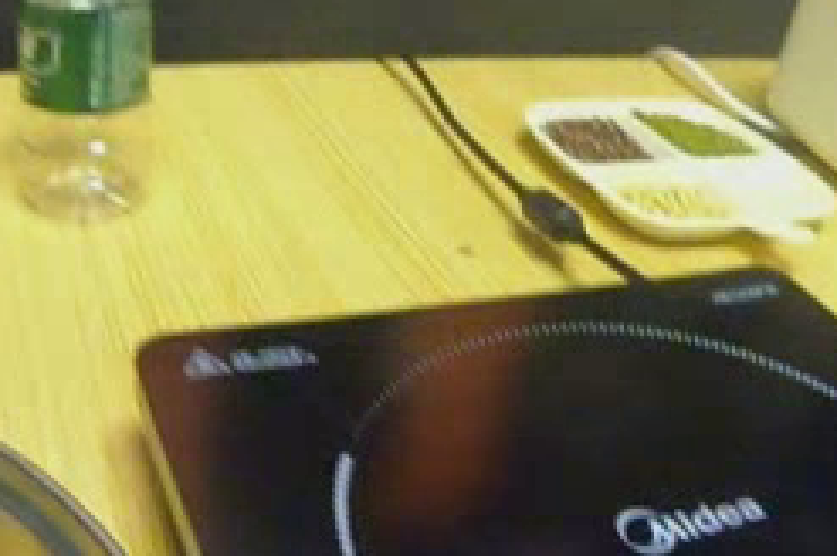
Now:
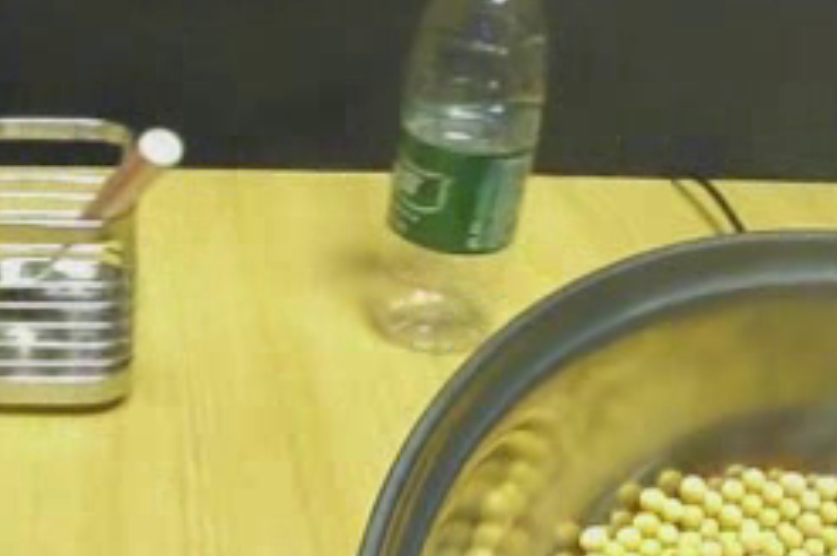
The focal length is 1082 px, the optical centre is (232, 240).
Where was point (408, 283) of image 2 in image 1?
[63, 160]
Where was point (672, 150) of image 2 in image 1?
[378, 33]
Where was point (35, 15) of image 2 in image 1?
out of view
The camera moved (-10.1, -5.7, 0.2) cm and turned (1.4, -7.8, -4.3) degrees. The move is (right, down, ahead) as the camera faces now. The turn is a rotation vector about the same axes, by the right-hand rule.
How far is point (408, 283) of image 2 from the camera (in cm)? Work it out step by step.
Match in image 1: (63, 160)
Lens distortion: too large to triangulate
Depth by eye ~ 50.3 cm
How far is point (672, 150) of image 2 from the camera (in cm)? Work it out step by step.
Match in image 1: (378, 33)
Lens distortion: too large to triangulate
Depth by eye ~ 77.1 cm
